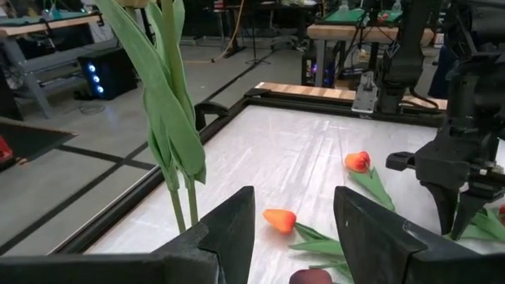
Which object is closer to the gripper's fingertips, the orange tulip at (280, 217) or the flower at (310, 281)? flower
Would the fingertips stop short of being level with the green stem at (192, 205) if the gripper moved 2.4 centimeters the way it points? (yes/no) Yes.
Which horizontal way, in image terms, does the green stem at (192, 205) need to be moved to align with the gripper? right
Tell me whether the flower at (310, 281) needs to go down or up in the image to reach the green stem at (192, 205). up
